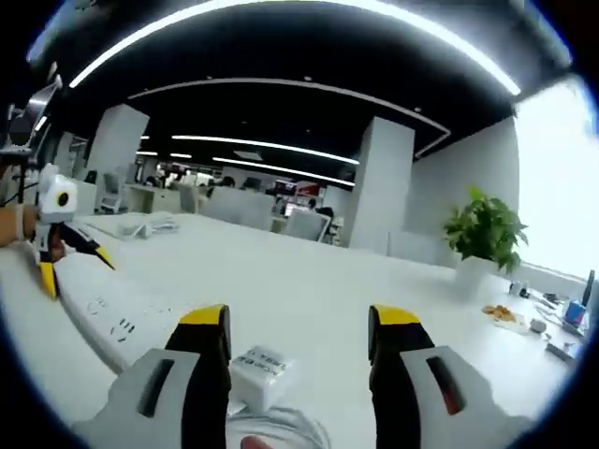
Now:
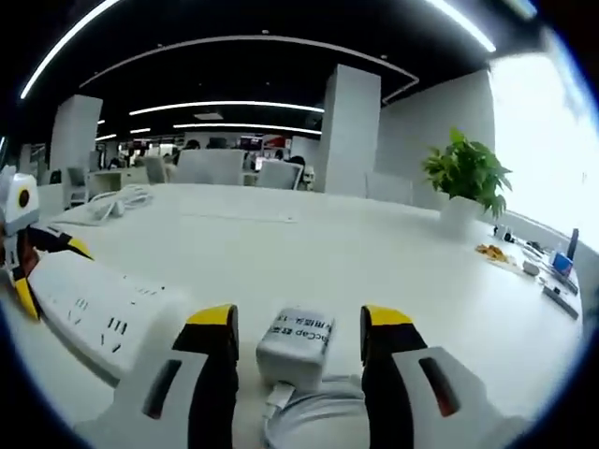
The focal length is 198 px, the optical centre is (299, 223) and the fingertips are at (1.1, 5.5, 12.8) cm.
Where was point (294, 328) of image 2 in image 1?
[255, 360]
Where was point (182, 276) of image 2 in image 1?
[193, 300]
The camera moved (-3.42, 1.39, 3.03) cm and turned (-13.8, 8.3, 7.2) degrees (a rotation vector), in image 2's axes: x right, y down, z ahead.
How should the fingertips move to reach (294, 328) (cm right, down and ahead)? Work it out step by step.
Match in image 1: (255, 360)
Lens distortion: too large to triangulate
Depth ≈ 9.8 cm
Right of the camera ≈ -0.2 cm
Down from the camera ≈ 5.7 cm
From the fingertips = (right, down, depth) − fingertips = (-0.2, 5.7, 9.8) − (1.1, 5.5, 12.8) = (-1.3, 0.2, -3.0) cm
Would the fingertips close on that exact spot? maybe
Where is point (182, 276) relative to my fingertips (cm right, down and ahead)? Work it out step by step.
Match in image 1: (193, 300)
Lens distortion: too large to triangulate
Depth ≈ 19.0 cm
Right of the camera ≈ -13.1 cm
Down from the camera ≈ 6.0 cm
From the fingertips = (right, down, depth) − fingertips = (-13.1, 6.0, 19.0) − (1.1, 5.5, 12.8) = (-14.2, 0.5, 6.2) cm
Would the fingertips close on that exact spot? no
